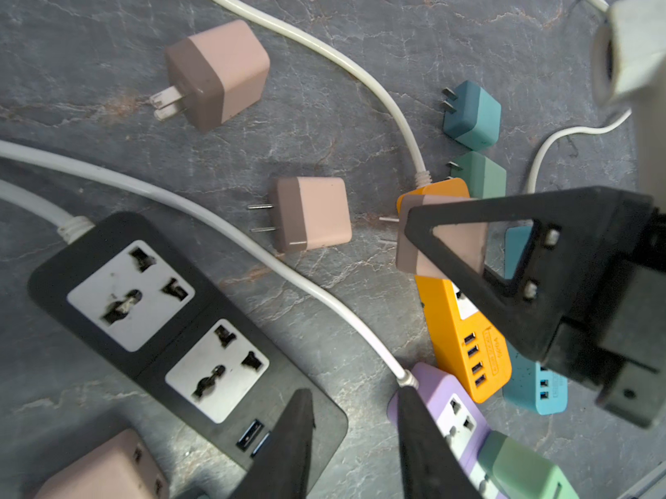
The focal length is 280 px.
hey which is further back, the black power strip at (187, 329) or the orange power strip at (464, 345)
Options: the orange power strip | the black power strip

the orange power strip

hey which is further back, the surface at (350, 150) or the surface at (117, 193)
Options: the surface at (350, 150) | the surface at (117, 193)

the surface at (350, 150)

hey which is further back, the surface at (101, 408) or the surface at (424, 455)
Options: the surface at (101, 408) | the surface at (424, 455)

the surface at (101, 408)

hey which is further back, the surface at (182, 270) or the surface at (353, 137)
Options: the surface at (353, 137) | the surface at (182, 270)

the surface at (353, 137)

